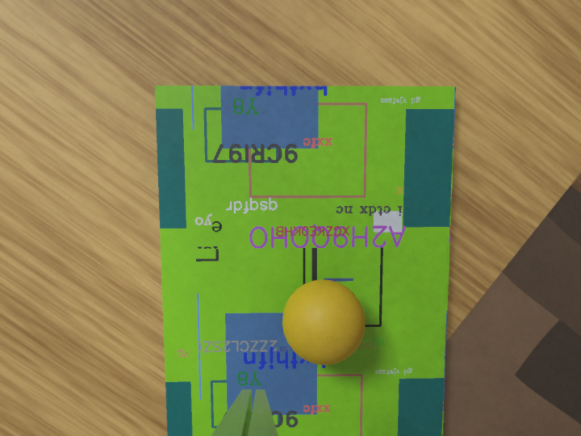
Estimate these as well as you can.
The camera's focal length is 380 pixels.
Determine whether the ball at (323, 322) is located at a distance greater than 100 mm from the camera. Return a boolean.
true
Determine whether the book at (295, 222) is located at a distance greater than 400 mm from the camera. Return a boolean.
false
Determine whether the spot at (453, 159) is located at a distance greater than 100 mm from the camera. Return a boolean.
true
